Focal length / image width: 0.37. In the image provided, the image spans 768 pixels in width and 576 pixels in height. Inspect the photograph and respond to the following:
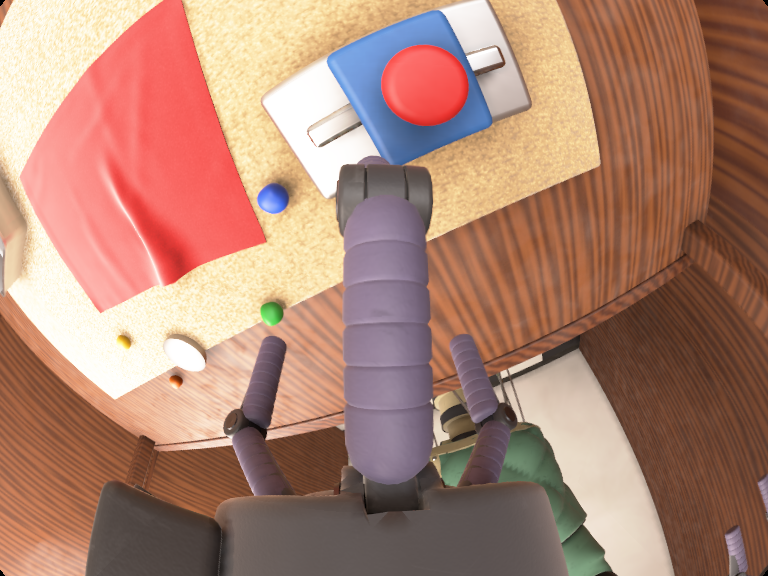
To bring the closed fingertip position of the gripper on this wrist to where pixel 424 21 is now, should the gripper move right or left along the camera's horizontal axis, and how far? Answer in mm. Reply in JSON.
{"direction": "right", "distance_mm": 21}

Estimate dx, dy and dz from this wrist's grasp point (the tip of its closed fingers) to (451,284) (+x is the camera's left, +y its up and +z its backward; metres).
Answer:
(-0.072, 0.009, -0.140)

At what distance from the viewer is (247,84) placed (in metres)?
0.140

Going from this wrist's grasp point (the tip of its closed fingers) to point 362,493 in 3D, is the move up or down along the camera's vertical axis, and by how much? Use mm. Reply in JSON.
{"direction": "down", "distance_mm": 25}

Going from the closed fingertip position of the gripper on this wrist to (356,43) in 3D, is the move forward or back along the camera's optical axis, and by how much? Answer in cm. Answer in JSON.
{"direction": "back", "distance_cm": 5.4}

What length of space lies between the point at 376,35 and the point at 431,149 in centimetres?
5.1

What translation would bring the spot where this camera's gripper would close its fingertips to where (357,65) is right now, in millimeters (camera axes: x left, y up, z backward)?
(3, 86, 49)

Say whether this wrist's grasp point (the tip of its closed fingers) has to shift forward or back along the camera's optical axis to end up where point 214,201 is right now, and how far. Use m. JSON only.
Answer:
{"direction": "forward", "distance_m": 0.056}

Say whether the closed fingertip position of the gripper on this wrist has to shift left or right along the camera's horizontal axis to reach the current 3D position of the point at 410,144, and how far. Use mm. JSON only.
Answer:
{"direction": "right", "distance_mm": 17}

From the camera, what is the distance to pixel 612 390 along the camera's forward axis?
1153mm

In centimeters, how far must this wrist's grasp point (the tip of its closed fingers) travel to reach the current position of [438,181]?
11.4

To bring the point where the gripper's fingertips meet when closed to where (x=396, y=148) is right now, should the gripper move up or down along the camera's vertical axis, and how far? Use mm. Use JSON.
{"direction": "up", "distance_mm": 60}

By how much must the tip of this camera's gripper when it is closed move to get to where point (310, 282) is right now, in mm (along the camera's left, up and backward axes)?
(56, 10, -110)

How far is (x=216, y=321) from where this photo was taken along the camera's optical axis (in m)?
0.262

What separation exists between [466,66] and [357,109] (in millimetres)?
46

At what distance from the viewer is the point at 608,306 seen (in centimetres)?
30.8

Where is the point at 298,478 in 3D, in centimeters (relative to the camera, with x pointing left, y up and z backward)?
(47.2, -105.3, -129.5)

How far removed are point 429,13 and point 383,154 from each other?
0.203 ft

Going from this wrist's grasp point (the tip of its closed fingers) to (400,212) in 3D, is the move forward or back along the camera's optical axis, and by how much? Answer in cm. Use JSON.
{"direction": "back", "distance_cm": 8.8}

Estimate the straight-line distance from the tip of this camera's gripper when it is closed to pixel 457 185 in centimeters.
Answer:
12.1
